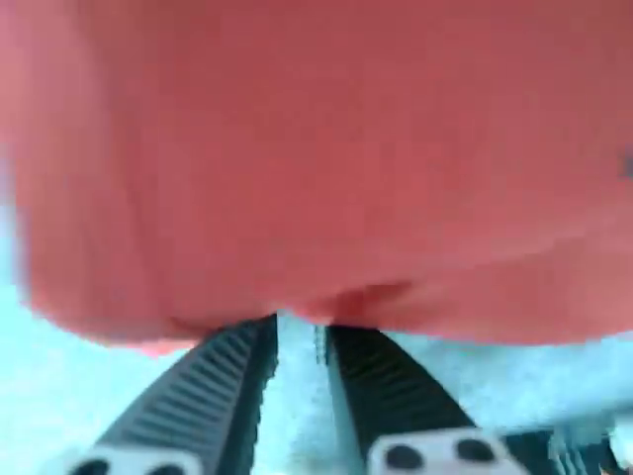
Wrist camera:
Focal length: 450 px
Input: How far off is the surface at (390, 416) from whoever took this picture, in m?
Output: About 0.087 m
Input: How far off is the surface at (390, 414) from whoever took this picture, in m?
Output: About 0.087 m
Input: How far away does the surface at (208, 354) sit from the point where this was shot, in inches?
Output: About 4.1 in
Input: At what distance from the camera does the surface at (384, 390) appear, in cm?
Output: About 9.4 cm
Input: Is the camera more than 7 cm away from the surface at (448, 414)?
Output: Yes
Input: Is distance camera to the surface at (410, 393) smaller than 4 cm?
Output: No
